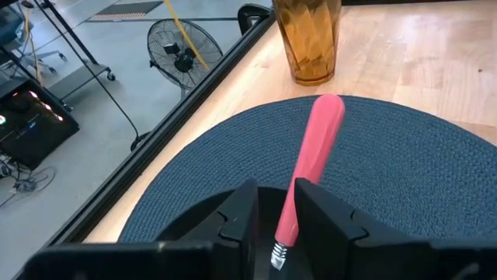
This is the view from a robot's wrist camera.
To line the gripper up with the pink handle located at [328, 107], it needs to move 0.036 m right.
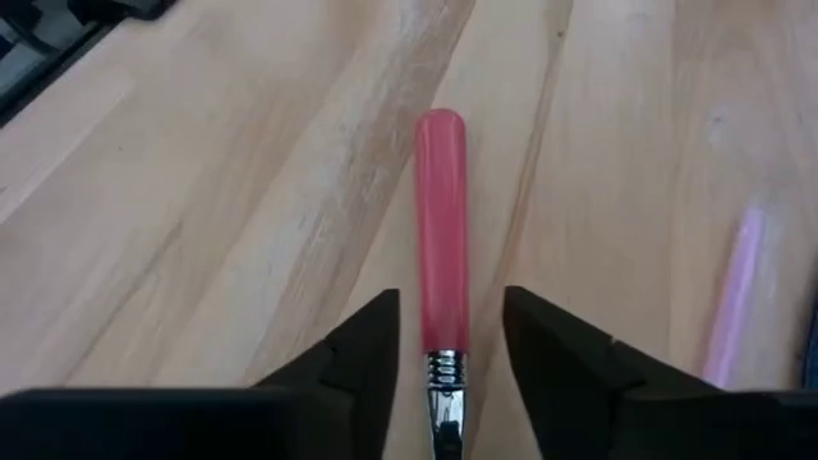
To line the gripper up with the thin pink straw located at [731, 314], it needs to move 0.082 m right.
